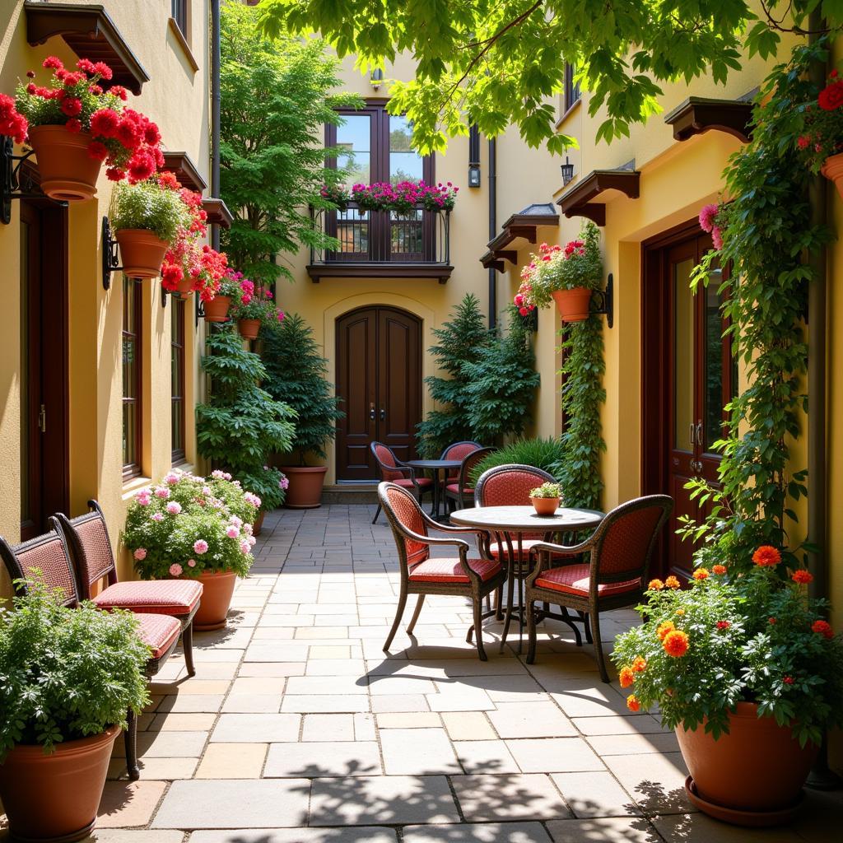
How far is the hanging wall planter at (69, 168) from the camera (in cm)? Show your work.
Opposite edges: (65, 126), (65, 201)
Physical size ≈ 29.7 cm
Size in the image = 201 - 126 = 75 px
Focal length ≈ 860 px
Depth = focal length × physical size / size in the image = 860 × 29.7 / 75 = 340.6 cm
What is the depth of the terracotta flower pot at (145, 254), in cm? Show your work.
Opposite edges: (117, 242), (169, 242)
Physical size ≈ 28.7 cm
Size in the image = 169 - 117 = 52 px
Depth = focal length × physical size / size in the image = 860 × 28.7 / 52 = 474.7 cm
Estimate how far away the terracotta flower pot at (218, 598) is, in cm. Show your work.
Opposite edges: (218, 571), (212, 630)
Physical size ≈ 37.2 cm
Size in the image = √((218 - 212)² + (630 - 571)²) = 59 px
Depth = focal length × physical size / size in the image = 860 × 37.2 / 59 = 542.2 cm
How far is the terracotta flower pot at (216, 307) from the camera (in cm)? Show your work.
Opposite edges: (217, 295), (217, 322)
Physical size ≈ 26.3 cm
Size in the image = 322 - 295 = 27 px
Depth = focal length × physical size / size in the image = 860 × 26.3 / 27 = 837.7 cm
